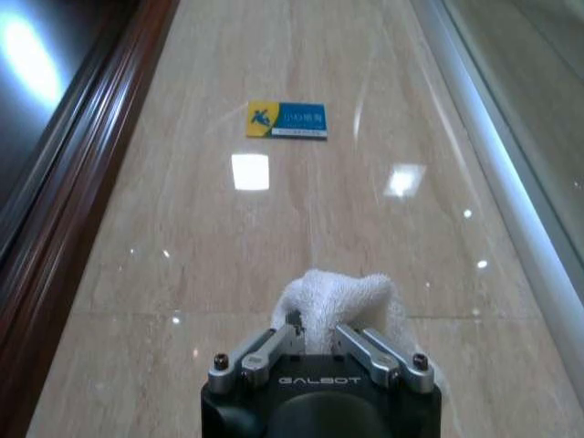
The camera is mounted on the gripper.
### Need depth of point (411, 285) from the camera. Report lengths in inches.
Close to 14.0 inches.

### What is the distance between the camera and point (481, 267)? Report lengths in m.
That's 0.375 metres.

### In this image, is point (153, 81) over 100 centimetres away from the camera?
no

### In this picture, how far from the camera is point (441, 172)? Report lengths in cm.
Roughly 45.3 centimetres from the viewpoint.

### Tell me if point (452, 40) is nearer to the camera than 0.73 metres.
yes

